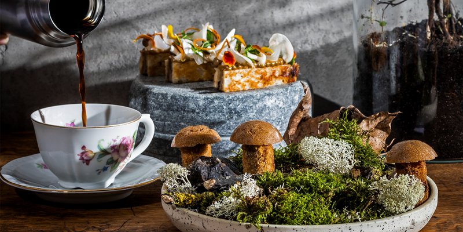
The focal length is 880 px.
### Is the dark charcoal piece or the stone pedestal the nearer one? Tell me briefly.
The dark charcoal piece is closer.

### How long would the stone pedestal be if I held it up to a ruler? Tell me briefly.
I'd say 17.5 cm.

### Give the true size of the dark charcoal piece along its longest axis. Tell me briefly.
That's around 4.5 cm.

